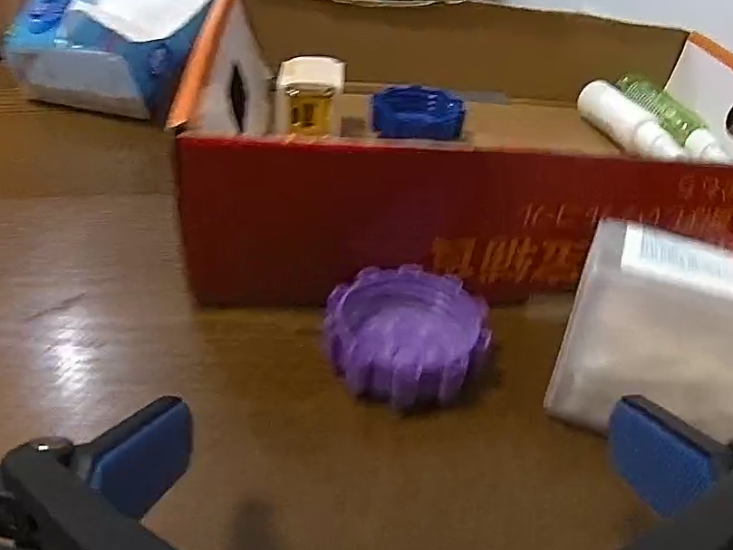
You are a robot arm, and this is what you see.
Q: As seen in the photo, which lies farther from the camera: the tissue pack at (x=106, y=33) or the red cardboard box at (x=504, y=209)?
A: The tissue pack
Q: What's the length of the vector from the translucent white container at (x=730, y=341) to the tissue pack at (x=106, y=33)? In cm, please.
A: 32.5 cm
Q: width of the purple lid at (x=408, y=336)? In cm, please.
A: 5.3 cm
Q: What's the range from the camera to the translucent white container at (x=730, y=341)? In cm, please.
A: 17.6 cm
